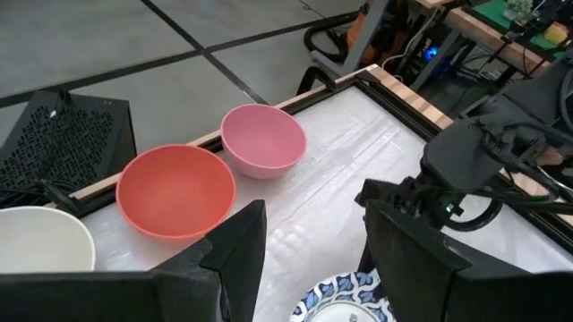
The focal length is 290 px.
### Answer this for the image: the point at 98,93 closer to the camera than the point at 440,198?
no

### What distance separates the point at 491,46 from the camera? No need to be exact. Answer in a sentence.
Seen from the camera, the point at 491,46 lies at a depth of 172 centimeters.

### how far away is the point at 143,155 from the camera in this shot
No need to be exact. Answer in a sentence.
The distance between the camera and the point at 143,155 comes out to 40 centimeters.

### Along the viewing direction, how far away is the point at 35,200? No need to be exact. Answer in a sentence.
The camera is separated from the point at 35,200 by 40 centimeters.

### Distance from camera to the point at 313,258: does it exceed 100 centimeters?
no

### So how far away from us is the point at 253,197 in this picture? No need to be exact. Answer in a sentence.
The depth of the point at 253,197 is 50 centimeters.

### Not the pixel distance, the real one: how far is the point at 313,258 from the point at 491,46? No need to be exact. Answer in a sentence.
The direct distance between the point at 313,258 and the point at 491,46 works out to 193 centimeters.

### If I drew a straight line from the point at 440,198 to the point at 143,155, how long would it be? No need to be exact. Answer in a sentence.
The point at 440,198 and the point at 143,155 are 38 centimeters apart.

